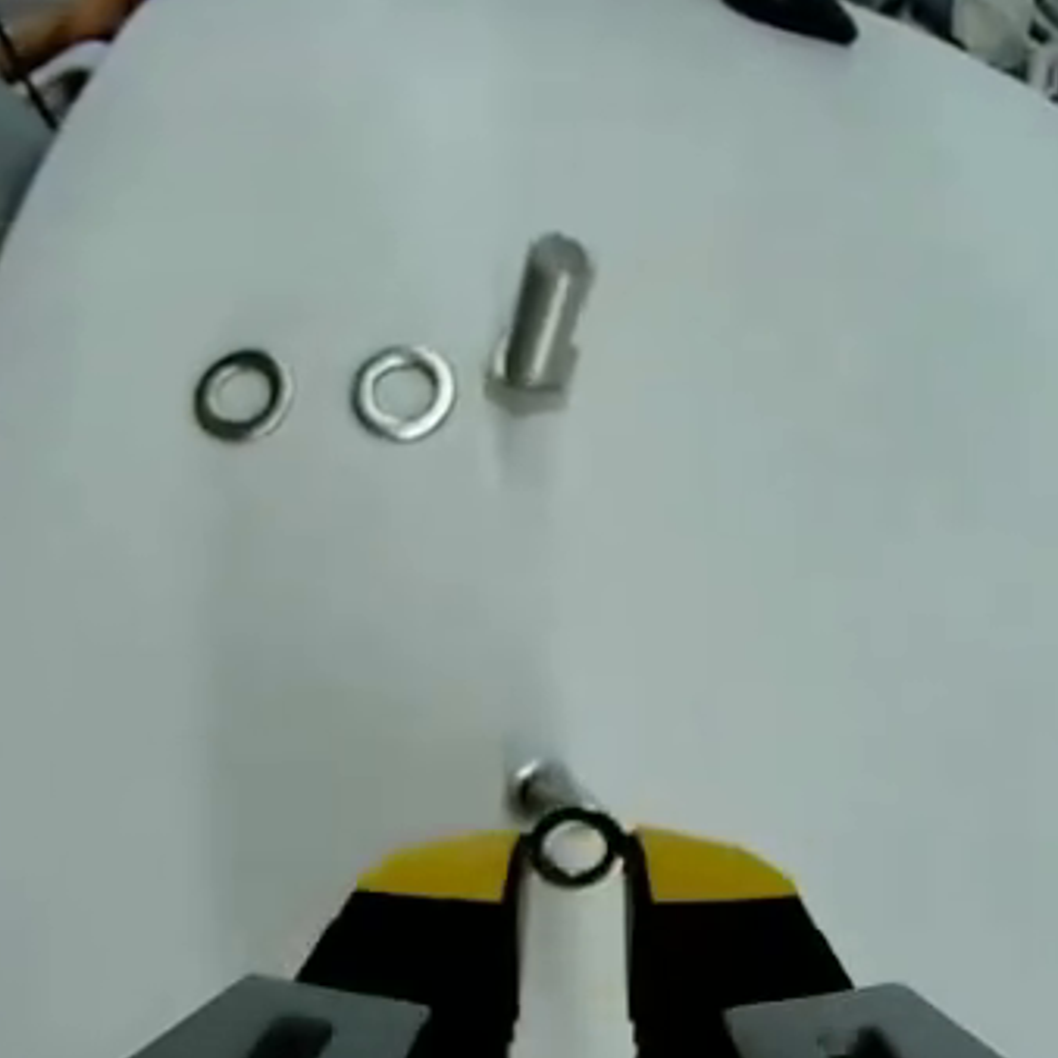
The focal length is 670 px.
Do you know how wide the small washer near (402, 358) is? 34 millimeters wide.
